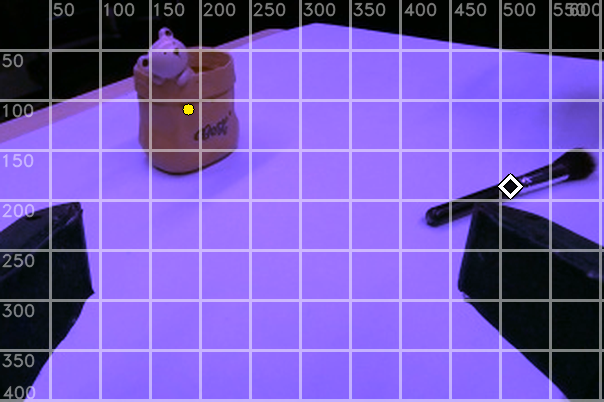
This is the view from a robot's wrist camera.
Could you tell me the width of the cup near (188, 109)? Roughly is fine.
The cup near (188, 109) is roughly 72 mm across.

